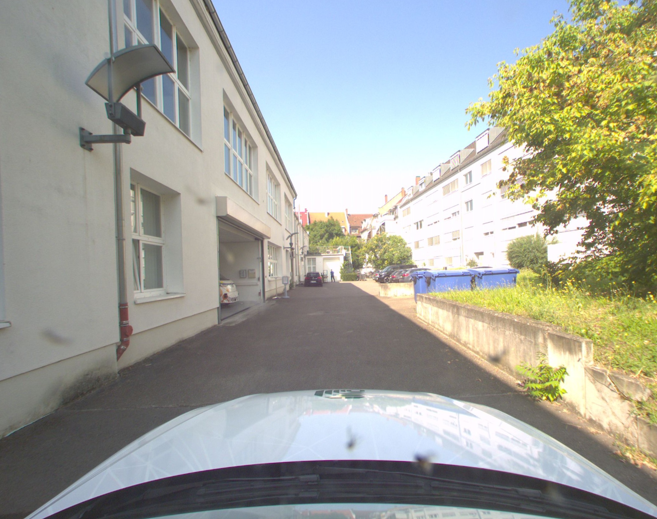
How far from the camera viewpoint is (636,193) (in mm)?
3238

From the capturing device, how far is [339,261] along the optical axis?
45694 millimetres

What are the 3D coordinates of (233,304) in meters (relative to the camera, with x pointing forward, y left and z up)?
(13.37, 4.13, -1.94)

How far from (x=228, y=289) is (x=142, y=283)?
741cm

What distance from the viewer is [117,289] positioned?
4.63m

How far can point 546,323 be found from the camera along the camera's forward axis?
3924 millimetres

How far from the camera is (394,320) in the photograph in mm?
8610

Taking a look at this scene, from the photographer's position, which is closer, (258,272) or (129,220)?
(129,220)

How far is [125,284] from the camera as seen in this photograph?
4.81 metres

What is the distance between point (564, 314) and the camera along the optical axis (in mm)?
3888

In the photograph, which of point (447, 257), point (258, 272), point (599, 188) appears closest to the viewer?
point (599, 188)

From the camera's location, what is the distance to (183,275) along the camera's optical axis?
7103mm

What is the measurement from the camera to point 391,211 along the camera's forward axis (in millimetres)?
62296

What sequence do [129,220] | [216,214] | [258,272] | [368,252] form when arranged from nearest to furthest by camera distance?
[129,220] < [216,214] < [258,272] < [368,252]

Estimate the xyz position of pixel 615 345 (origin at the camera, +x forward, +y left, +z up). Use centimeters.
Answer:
(313, -302, -90)

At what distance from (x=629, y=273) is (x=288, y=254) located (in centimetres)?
2132

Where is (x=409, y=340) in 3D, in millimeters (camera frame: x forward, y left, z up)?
(6355, -1684, -1687)

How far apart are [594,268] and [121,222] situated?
8232mm

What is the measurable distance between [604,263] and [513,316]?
2.78 metres

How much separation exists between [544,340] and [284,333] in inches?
226

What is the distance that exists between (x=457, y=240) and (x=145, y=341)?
3713cm

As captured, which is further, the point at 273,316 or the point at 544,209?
the point at 273,316

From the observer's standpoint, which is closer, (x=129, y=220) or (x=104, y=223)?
(x=104, y=223)
